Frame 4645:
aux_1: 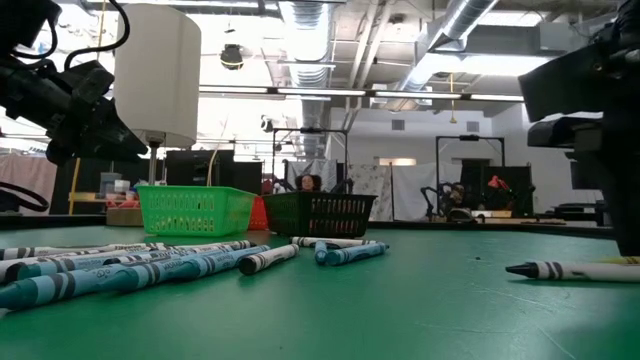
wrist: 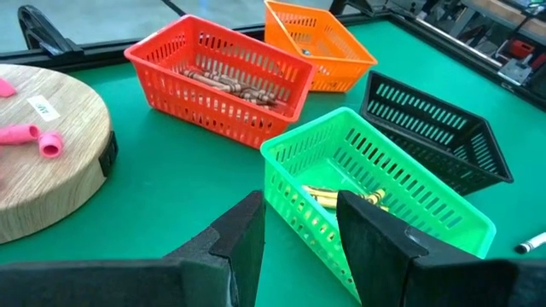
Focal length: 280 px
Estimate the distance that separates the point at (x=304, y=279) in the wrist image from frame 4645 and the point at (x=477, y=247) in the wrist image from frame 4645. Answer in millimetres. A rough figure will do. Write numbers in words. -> One hundred twenty-three millimetres
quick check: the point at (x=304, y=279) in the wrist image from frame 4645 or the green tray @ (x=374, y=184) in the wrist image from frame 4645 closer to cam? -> The point at (x=304, y=279) in the wrist image from frame 4645
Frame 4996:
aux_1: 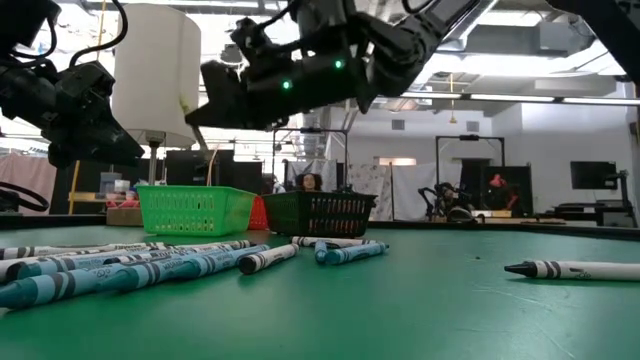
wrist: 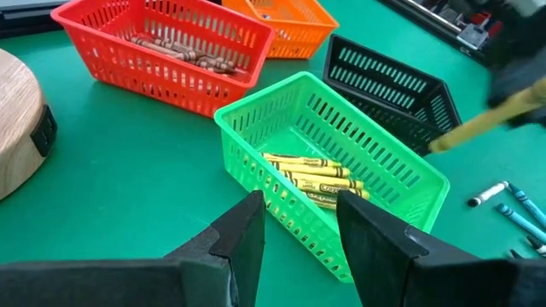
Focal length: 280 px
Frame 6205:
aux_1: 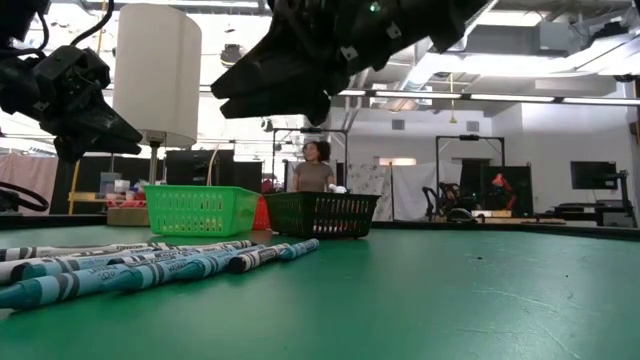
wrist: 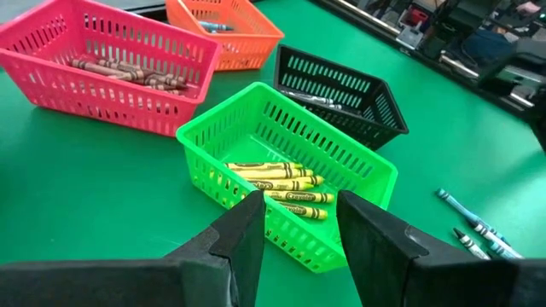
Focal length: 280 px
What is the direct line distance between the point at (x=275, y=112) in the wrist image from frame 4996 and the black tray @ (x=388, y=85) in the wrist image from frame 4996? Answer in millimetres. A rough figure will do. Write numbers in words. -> One hundred ninety-eight millimetres
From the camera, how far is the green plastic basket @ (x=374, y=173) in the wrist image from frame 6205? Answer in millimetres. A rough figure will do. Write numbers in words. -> Two hundred forty-six millimetres
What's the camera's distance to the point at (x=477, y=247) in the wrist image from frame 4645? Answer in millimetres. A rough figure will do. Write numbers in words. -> One hundred ninety-one millimetres
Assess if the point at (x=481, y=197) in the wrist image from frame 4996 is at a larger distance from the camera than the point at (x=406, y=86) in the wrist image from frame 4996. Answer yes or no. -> No
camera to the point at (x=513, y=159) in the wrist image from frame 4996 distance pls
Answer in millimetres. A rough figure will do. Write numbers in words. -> Four hundred one millimetres
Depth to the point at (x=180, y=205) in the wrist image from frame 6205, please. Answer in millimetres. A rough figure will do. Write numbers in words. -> Two hundred thirteen millimetres
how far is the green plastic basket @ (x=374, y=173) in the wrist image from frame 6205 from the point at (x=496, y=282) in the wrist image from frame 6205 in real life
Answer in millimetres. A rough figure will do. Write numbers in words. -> Two hundred sixteen millimetres
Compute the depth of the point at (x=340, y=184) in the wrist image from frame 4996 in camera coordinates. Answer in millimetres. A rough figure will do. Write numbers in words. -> Two hundred thirty-eight millimetres
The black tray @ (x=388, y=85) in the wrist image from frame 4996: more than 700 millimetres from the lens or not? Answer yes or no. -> No
